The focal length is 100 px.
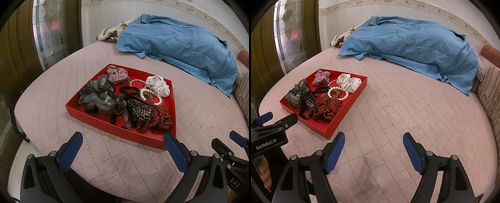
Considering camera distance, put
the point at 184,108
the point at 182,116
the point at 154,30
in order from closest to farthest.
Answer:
the point at 182,116 < the point at 184,108 < the point at 154,30

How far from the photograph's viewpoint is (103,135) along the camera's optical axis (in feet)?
0.607

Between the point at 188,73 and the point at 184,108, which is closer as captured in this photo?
the point at 184,108

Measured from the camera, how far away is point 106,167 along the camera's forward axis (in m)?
0.147

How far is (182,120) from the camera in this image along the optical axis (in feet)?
0.758

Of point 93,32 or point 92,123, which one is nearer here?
point 92,123

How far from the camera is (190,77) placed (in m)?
0.428

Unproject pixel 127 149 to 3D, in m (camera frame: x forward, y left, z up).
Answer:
(0.170, -0.006, -0.086)

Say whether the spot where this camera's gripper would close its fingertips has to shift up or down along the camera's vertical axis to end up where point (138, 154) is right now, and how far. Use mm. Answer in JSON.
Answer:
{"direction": "down", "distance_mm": 61}

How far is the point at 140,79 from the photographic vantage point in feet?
1.095

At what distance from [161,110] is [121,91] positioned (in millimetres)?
114

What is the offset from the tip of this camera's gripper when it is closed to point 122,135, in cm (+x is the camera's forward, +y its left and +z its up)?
(4.6, 0.3, -2.5)

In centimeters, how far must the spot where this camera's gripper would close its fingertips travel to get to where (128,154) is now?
6.8

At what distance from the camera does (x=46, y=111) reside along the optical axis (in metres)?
0.209

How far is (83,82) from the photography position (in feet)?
0.991

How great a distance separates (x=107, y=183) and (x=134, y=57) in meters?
0.557

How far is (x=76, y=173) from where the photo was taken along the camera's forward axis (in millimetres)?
127

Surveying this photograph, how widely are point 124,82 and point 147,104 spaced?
0.150 metres

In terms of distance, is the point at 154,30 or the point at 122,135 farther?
the point at 154,30

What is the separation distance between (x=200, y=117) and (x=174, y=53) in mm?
436

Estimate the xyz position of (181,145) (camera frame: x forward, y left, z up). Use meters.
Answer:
(0.073, -0.055, -0.039)

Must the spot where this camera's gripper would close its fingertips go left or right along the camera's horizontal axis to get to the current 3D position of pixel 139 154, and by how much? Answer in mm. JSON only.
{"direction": "right", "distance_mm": 31}

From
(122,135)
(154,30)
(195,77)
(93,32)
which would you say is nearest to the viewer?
(122,135)

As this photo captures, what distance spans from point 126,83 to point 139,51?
335 mm

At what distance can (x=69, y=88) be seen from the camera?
27.6 cm

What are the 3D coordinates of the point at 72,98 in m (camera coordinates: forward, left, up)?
(0.195, 0.116, 0.015)

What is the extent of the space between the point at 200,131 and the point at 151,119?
18.3 cm
